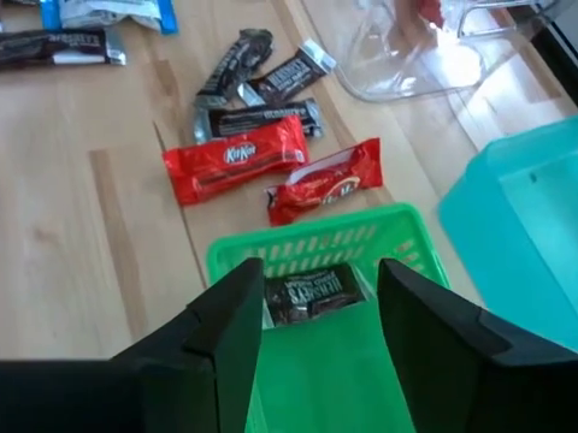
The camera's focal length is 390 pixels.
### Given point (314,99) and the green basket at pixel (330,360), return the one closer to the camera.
the green basket at pixel (330,360)

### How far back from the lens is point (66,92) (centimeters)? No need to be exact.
26 cm

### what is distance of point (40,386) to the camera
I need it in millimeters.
35 mm

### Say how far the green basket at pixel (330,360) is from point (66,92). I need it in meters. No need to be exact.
0.24 m

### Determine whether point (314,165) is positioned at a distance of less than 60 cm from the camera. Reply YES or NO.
YES

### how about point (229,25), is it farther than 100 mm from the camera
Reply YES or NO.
YES

